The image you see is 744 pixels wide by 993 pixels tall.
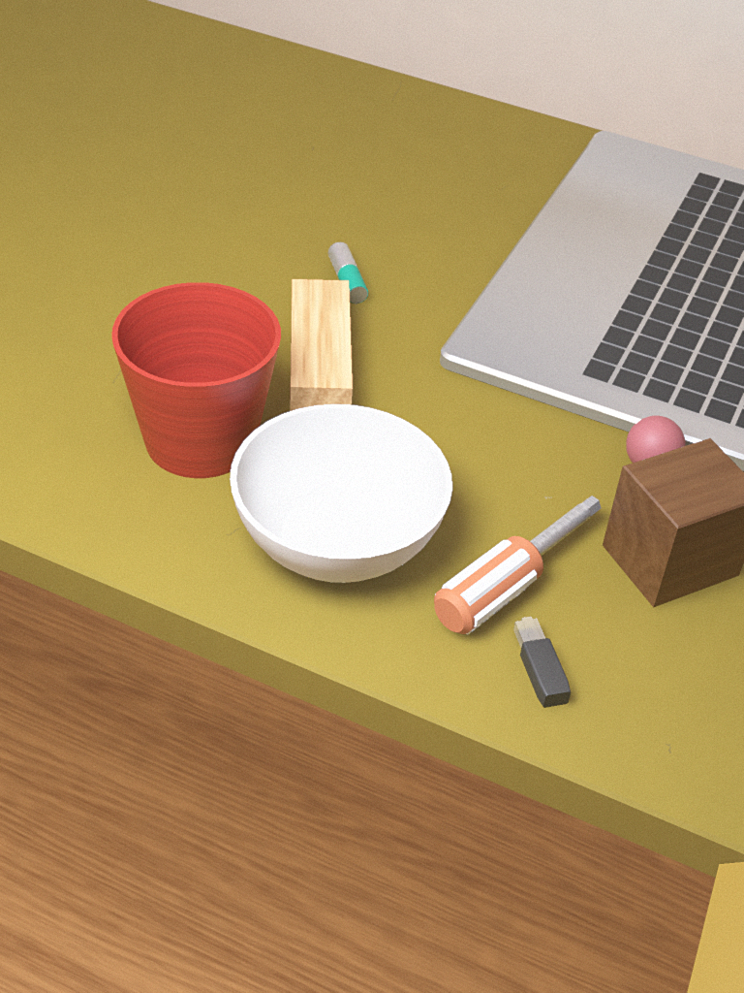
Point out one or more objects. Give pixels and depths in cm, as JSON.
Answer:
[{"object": "ball", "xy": [653, 437], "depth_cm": 77.2}, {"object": "cup", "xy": [197, 352], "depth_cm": 79.0}]

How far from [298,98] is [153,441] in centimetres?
43.0

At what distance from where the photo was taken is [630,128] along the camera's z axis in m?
1.18

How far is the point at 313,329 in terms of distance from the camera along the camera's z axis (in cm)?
82.3

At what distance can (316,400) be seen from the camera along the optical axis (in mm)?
792

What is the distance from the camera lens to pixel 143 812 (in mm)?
1473

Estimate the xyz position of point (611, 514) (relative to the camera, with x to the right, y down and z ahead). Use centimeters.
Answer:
(12.7, 0.9, 73.2)

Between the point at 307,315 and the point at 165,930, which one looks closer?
the point at 307,315

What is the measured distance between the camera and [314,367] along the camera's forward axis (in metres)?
0.80

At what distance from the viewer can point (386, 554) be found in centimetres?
67.4

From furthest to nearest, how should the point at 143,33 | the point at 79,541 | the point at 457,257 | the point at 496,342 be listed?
the point at 143,33
the point at 457,257
the point at 496,342
the point at 79,541

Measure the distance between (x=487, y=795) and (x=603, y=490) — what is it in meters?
0.80

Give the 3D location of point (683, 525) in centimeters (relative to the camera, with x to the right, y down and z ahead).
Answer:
(15.3, 1.4, 68.0)

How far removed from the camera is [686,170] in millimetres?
1012

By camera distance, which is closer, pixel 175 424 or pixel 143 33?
pixel 175 424

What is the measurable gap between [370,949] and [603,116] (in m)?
0.82

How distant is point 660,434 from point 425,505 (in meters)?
0.14

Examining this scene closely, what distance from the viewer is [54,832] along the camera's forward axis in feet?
4.76
